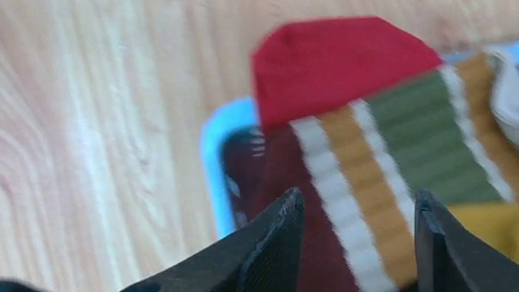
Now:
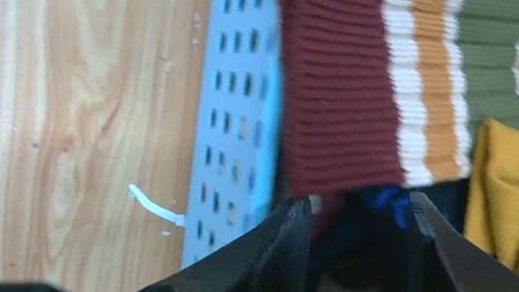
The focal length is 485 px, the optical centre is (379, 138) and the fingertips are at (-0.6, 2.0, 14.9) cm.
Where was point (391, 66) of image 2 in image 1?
[324, 205]
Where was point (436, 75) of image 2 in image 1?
[373, 191]
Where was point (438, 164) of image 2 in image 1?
[398, 267]
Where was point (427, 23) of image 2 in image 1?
[350, 149]
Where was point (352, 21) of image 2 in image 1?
[278, 183]
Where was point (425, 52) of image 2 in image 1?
[355, 176]
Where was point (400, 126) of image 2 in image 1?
[347, 252]
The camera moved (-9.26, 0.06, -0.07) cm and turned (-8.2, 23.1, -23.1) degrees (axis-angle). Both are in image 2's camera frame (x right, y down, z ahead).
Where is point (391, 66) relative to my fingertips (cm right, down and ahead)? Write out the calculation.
Same point in image 1: (324, 205)
Lens distortion: small
Corrected for the turn = (324, 205) rotated by (8.2, -23.1, 23.1) degrees = (99, 67)
Shift in x = 99 - 391 = -292 px
Pixels from centre = 99 - 379 = -280 px
Depth = (focal length * move right - pixels from centre * move ahead) / shift = (485 * (-9.26) - (-280) * (-0.07)) / (-292) = (-4491.1 - 19.6) / (-292) = -4510.7 / (-292) = 15.4 cm
Right of the camera = (x - centre x) * depth / focal length = (391 - 379) * 15.4 / 485 = 0.4 cm
Down from the camera = (y - centre y) * depth / focal length = (66 - 138) * 15.4 / 485 = -2.3 cm
Offset = (right, down, depth) - fingertips = (0.4, -2.3, 15.4) - (-0.6, 2.0, 14.9) = (1.0, -4.3, 0.5) cm
If I closed now, would that point be between the fingertips? no
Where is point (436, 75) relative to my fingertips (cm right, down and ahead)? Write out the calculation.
Same point in image 1: (373, 191)
Lens distortion: small
Corrected for the turn = (373, 191) rotated by (8.2, -23.1, 23.1) degrees = (162, 75)
Shift in x = 162 - 436 = -274 px
Pixels from centre = 162 - 379 = -217 px
Depth = (focal length * move right - pixels from centre * move ahead) / shift = (485 * (-9.26) - (-217) * (-0.07)) / (-274) = (-4491.1 - 15.19) / (-274) = -4506.29 / (-274) = 16.4 cm
Right of the camera = (x - centre x) * depth / focal length = (436 - 379) * 16.4 / 485 = 1.9 cm
Down from the camera = (y - centre y) * depth / focal length = (75 - 138) * 16.4 / 485 = -2.1 cm
Offset = (right, down, depth) - fingertips = (1.9, -2.1, 16.4) - (-0.6, 2.0, 14.9) = (2.5, -4.1, 1.5) cm
If I closed now, would that point be between the fingertips? no
